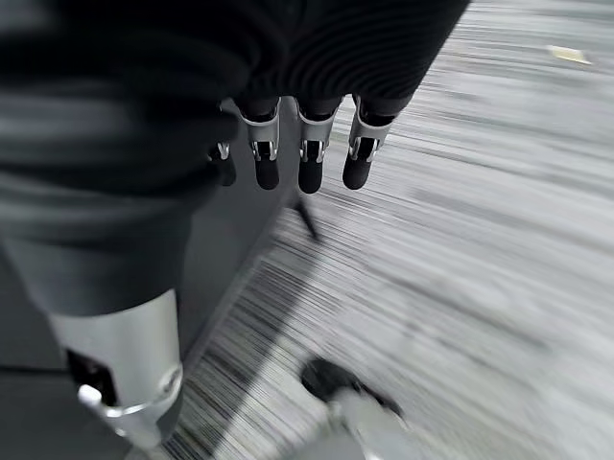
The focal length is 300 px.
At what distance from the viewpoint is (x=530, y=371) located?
0.48 metres

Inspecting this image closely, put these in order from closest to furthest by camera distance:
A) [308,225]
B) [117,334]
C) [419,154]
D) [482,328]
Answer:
[117,334], [482,328], [308,225], [419,154]

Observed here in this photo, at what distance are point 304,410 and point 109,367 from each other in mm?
553

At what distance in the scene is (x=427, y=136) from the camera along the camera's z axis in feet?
2.45

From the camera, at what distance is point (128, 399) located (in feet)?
0.24

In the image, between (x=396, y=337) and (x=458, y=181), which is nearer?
(x=396, y=337)

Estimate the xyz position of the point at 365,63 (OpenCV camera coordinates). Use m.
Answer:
(0.019, -0.046, 0.078)

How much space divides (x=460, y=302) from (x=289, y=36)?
597mm

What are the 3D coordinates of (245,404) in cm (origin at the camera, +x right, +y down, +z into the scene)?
(-8.9, 30.7, 57.6)

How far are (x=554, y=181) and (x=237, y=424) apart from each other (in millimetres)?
785

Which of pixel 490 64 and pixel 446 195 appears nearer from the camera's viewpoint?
pixel 446 195

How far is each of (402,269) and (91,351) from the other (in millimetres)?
608

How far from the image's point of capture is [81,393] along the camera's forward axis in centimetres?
7.5

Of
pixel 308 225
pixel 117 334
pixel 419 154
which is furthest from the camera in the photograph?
pixel 419 154

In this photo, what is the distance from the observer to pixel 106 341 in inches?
2.47

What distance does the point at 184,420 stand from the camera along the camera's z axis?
594mm

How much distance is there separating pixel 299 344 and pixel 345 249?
0.738ft

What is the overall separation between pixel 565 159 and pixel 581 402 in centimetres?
47.3

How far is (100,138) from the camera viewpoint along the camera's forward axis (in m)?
0.05

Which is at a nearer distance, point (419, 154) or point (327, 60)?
point (327, 60)

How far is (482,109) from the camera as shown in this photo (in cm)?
74.0

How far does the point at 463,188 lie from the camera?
657 millimetres

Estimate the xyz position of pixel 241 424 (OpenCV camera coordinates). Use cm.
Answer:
(-9.4, 33.4, 56.2)
